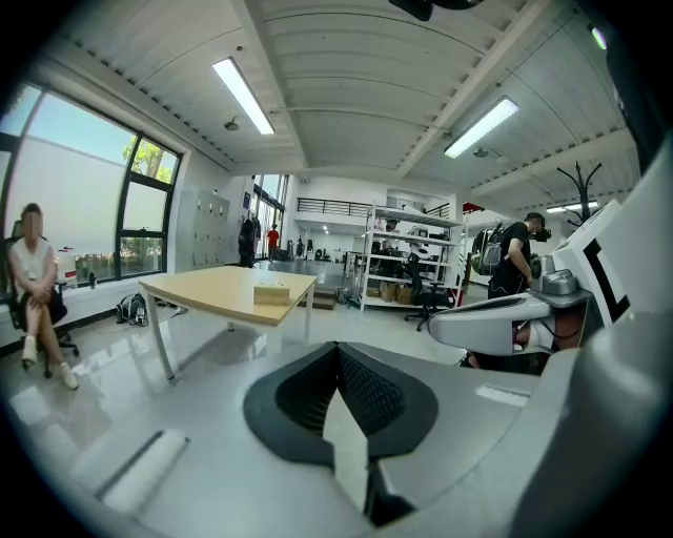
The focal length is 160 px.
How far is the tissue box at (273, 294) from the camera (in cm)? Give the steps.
Real size ~ 15.8 cm
Endpoints: (253, 294), (289, 294)
Apparent size = 289 - 253 = 36 px
Depth = focal length * real size / apparent size = 160 * 15.8 / 36 = 70.2 cm
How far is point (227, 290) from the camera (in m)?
0.75
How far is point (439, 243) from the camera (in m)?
2.71
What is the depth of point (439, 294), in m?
2.12
